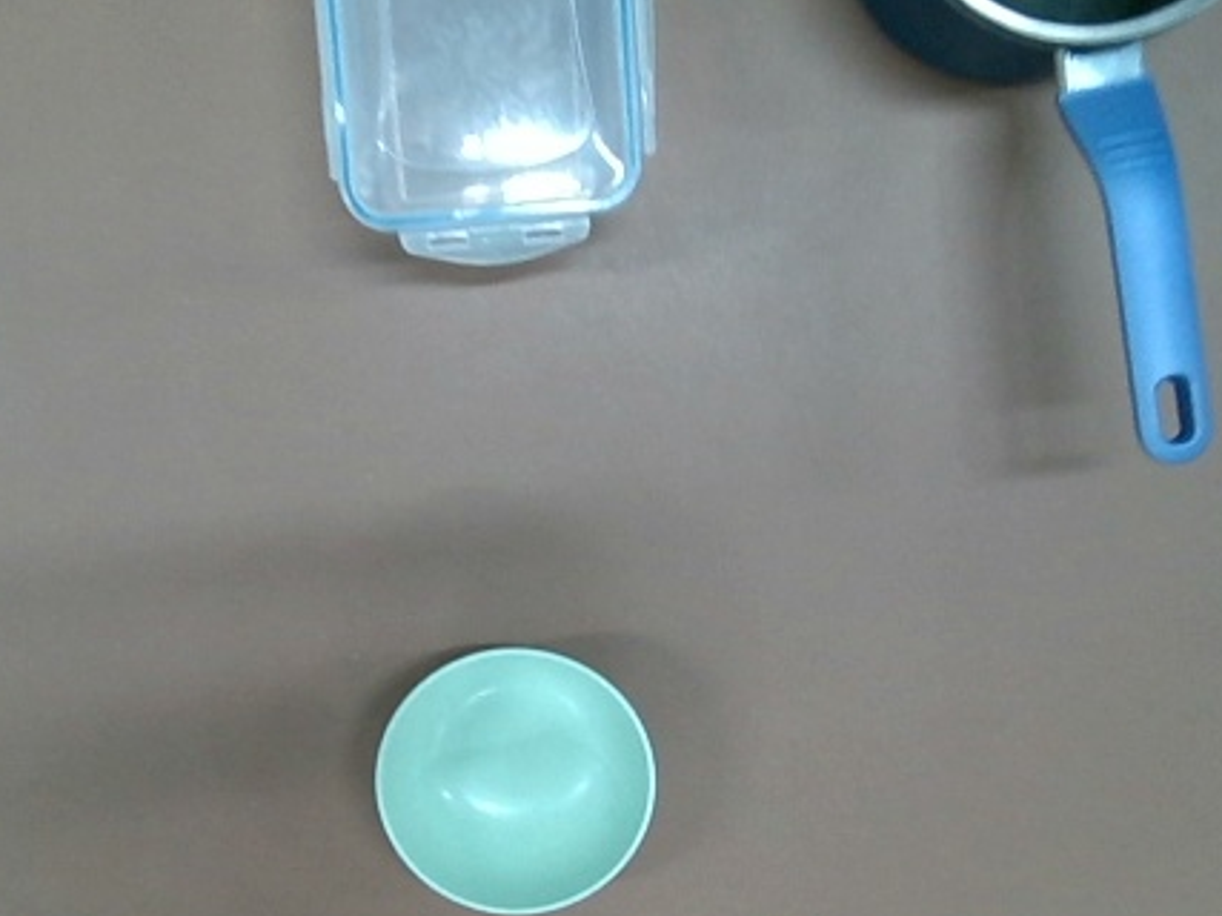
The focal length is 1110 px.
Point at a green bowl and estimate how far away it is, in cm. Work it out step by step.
Location: (513, 762)
Opposite edges: (376, 781), (653, 781)
Size in pixels = 653 − 376 = 277 px
Actual size ≈ 13.7 cm
Distance from the camera = focal length × actual size ÷ size in pixels = 1110 × 13.7 ÷ 277 = 54.9 cm
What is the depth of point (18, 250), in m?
0.542
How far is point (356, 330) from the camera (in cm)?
54.5
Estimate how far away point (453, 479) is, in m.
0.556
